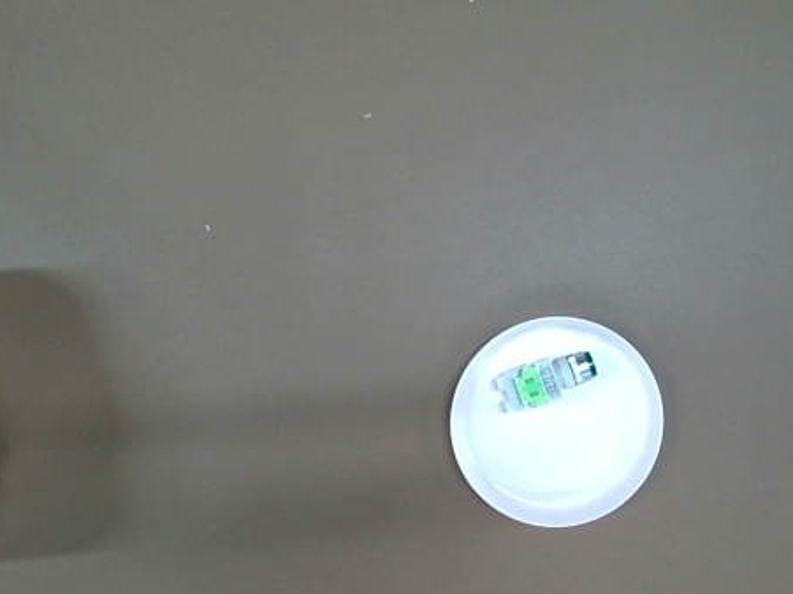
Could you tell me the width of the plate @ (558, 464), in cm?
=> 18.6
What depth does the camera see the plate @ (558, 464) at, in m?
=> 0.608
